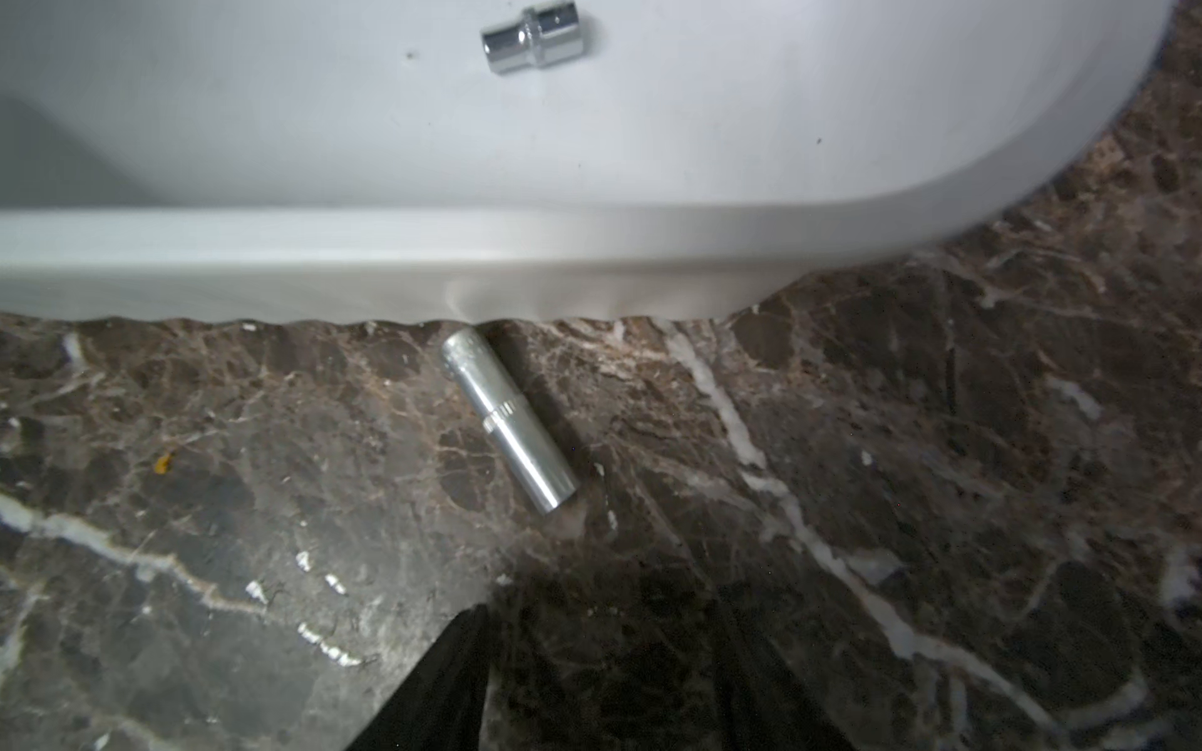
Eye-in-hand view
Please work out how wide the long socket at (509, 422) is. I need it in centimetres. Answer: About 1.2cm.
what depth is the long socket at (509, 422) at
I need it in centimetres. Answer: About 10.1cm.
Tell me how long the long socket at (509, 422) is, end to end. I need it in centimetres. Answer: About 4.7cm.
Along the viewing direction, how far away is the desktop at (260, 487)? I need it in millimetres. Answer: About 107mm.
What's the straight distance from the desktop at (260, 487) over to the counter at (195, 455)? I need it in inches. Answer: About 0.7in.
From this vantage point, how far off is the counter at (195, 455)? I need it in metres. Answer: About 0.107m.
